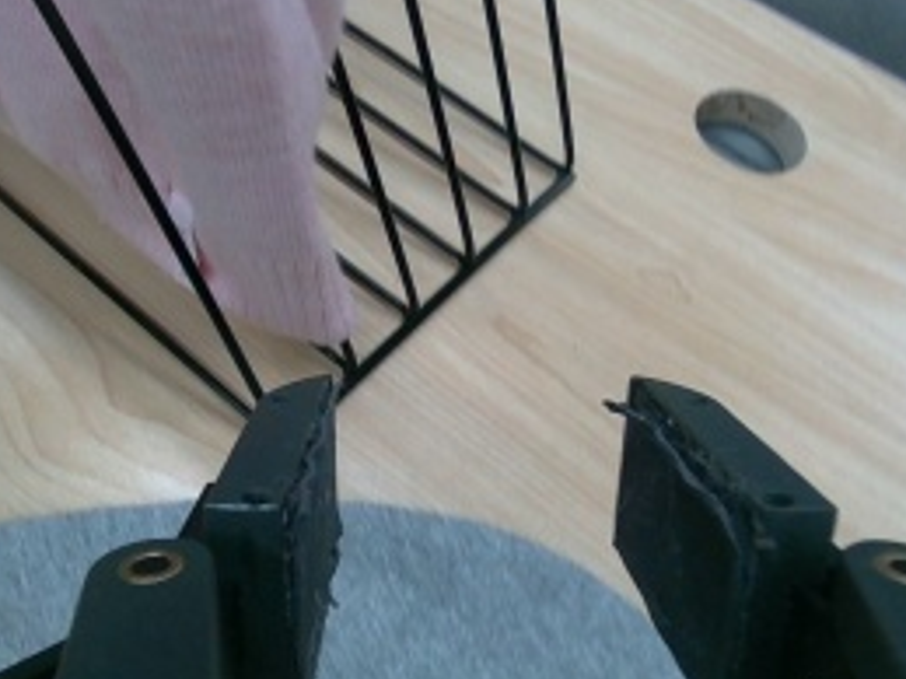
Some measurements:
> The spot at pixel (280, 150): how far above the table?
about 8.6 cm
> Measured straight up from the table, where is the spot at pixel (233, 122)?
about 9.4 cm
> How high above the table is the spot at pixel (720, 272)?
about 0.0 cm
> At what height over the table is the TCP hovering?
about 11.7 cm
